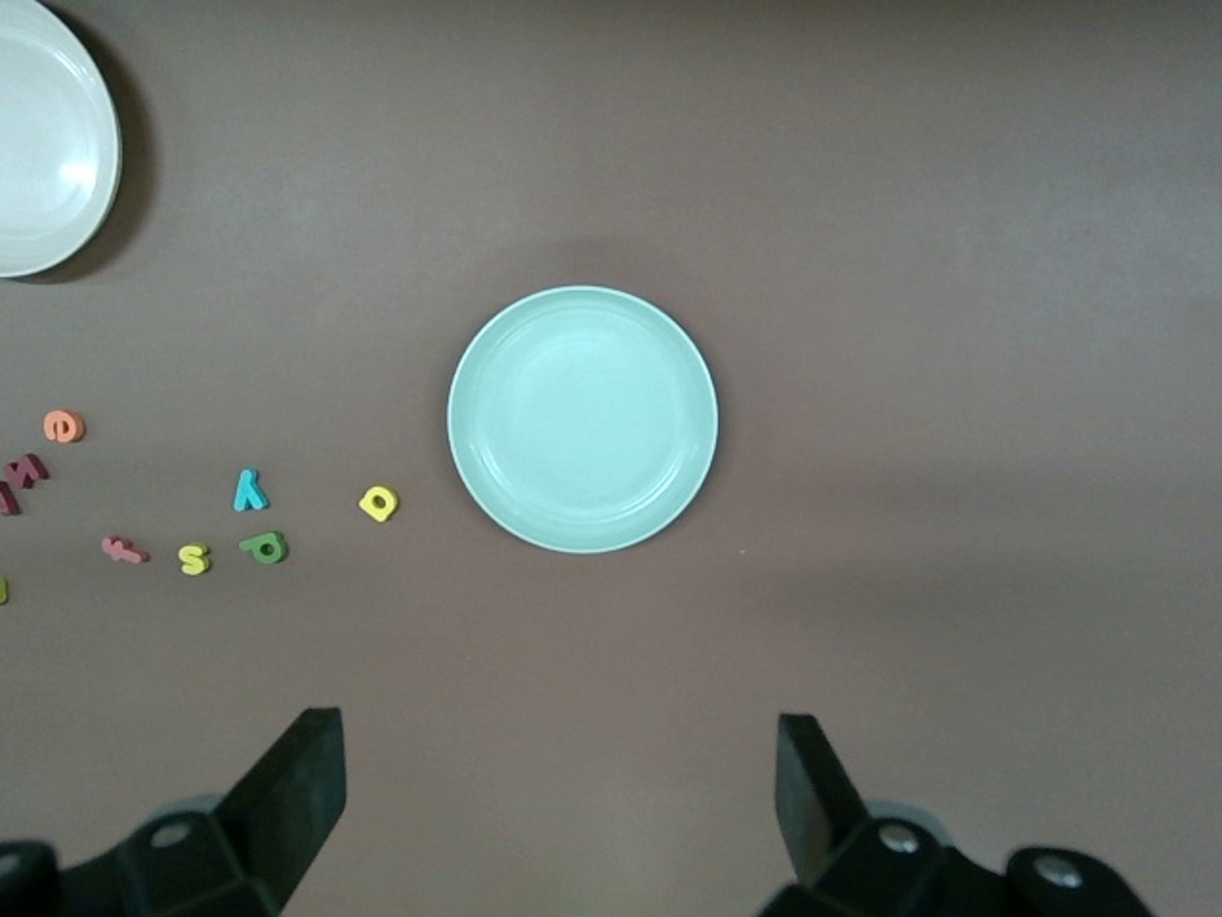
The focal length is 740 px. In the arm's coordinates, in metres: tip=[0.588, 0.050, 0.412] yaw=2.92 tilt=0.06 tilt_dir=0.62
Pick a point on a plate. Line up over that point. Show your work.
Plate: at (583, 400)
Spot straight below the gripper: (618, 453)
Offset right in the picture ≈ -0.026 m
Offset up in the picture ≈ 0.041 m
Picture right, in the arm's axes = (cos(yaw), sin(yaw)) = (cos(2.92), sin(2.92)) = (-0.976, 0.220)
Picture up, in the arm's axes = (-sin(yaw), cos(yaw)) = (-0.220, -0.976)
Move = offset right × picture right + offset up × picture up = -0.026 × (-0.976, 0.220) + 0.041 × (-0.220, -0.976) = (0.016, -0.046) m
New position = tip + move = (0.588, 0.050) + (0.016, -0.046) = (0.604, 0.004) m
Length of the move = √(0.016² + (-0.046)²) = 0.049 m
Lined up to begin with (within 0.02 m)? 0.049 ≥ 0.02, so no
